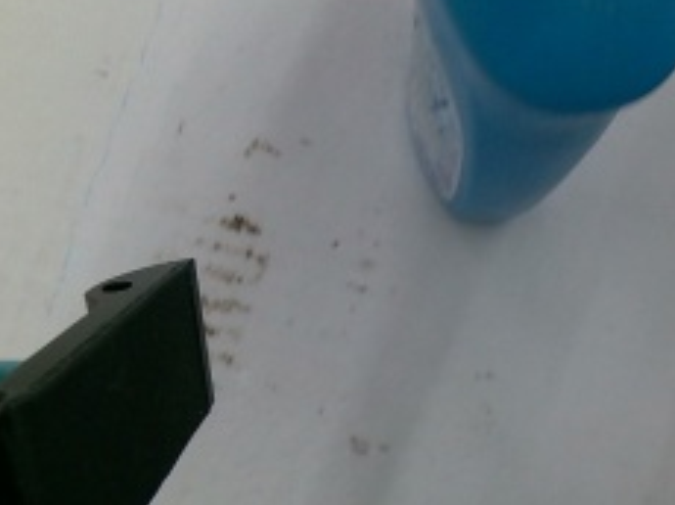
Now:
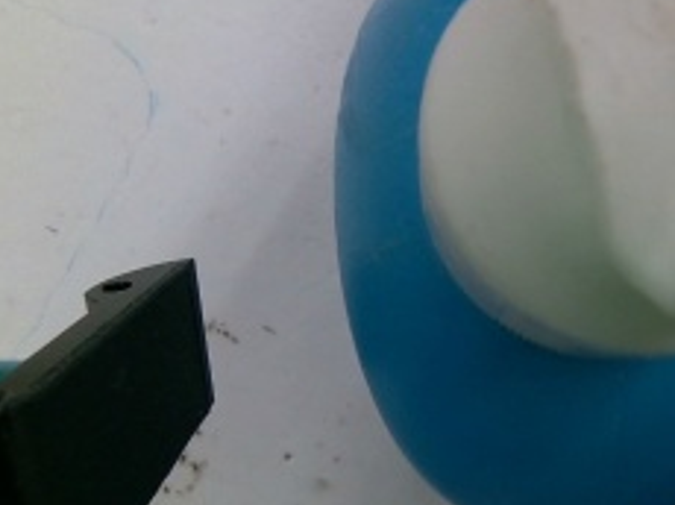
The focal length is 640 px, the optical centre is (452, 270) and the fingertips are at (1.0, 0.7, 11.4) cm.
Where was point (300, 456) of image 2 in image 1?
[346, 243]
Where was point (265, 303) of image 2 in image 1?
[300, 121]
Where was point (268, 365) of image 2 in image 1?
[309, 171]
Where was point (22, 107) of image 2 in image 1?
out of view
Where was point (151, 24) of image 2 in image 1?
out of view
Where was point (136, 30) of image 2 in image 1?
out of view
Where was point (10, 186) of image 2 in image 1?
[56, 37]
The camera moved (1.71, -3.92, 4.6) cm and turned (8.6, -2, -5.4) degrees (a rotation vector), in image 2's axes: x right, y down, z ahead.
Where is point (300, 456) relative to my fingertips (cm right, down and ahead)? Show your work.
Match in image 1: (346, 243)
Lens distortion: small
With the camera's turn undone = (346, 243) rotated by (-8.6, 2, 5.4) degrees = (367, 330)
Parallax in y = 330 - 456 = -126 px
Pixels from centre = 330 - 270 = 60 px
Depth = (focal length * move down - pixels from centre * move ahead) / parallax = (640 * (-3.92) - 60 * 4.6) / (-126) = (-2508.8 - 276) / (-126) = -2784.8 / (-126) = 22.1 cm
Right of the camera = (x - centre x) * depth / focal length = (300 - 452) * 22.1 / 640 = -5.2 cm
Down from the camera = (y - centre y) * depth / focal length = (456 - 270) * 22.1 / 640 = 6.4 cm
From the fingertips = (right, down, depth) - fingertips = (-5.2, 6.4, 22.1) - (1.0, 0.7, 11.4) = (-6.2, 5.7, 10.7) cm
Would the fingertips close on that exact spot? no
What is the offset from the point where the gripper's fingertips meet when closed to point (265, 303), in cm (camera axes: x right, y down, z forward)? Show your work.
Match in image 1: (300, 121)
Lens distortion: small
With the camera's turn undone = (300, 121) rotated by (-8.6, 2, 5.4) degrees = (337, 208)
Parallax in y = 208 - 303 = -95 px
Pixels from centre = 208 - 270 = -62 px
Depth = (focal length * move down - pixels from centre * move ahead) / parallax = (640 * (-3.92) - (-62) * 4.6) / (-95) = (-2508.8 - (-285.2)) / (-95) = -2223.6 / (-95) = 23.4 cm
Right of the camera = (x - centre x) * depth / focal length = (265 - 452) * 23.4 / 640 = -6.8 cm
Down from the camera = (y - centre y) * depth / focal length = (303 - 270) * 23.4 / 640 = 1.2 cm
From the fingertips = (right, down, depth) - fingertips = (-6.8, 1.2, 23.4) - (1.0, 0.7, 11.4) = (-7.8, 0.5, 12.0) cm
Would the fingertips close on that exact spot? no
